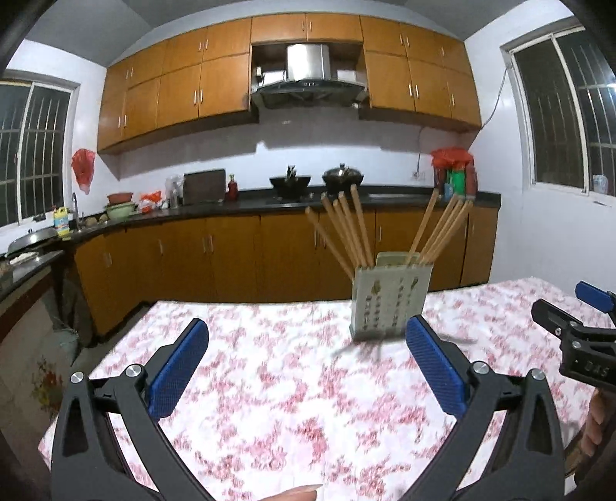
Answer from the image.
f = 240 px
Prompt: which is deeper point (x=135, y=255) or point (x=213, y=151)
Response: Point (x=213, y=151).

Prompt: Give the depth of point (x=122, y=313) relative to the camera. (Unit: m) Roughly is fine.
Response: 1.4 m.

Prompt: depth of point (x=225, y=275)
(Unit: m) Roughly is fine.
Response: 1.6 m.

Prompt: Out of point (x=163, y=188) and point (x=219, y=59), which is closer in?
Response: Point (x=219, y=59).

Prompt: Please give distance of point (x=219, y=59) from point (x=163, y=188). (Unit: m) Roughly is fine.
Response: 1.3 m.

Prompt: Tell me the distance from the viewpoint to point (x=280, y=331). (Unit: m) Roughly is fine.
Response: 0.4 m.

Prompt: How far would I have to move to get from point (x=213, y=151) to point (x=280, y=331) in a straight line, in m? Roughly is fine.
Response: 2.0 m.

